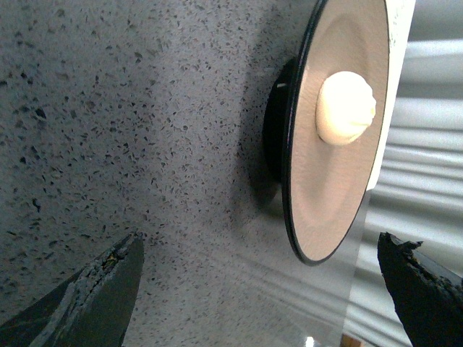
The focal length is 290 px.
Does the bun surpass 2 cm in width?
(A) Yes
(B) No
(A) Yes
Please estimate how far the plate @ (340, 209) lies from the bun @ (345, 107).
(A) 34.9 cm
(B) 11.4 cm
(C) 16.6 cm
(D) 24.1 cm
(B) 11.4 cm
